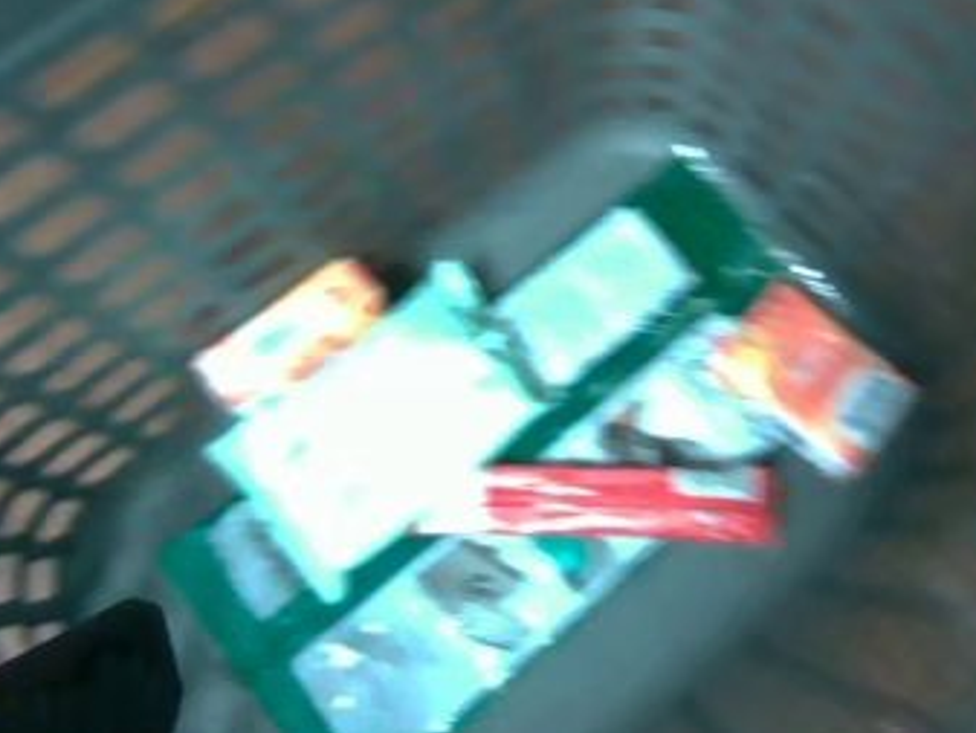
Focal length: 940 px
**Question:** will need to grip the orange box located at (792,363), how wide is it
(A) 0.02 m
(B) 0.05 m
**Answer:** B

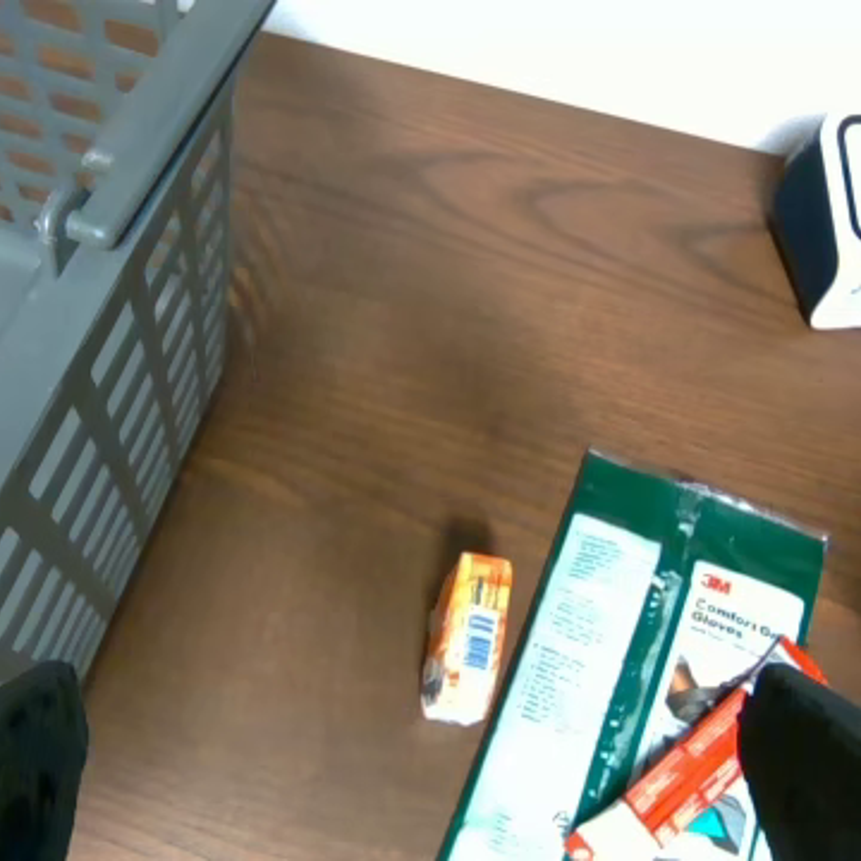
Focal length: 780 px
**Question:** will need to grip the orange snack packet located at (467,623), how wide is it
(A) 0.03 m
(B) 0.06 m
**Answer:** A

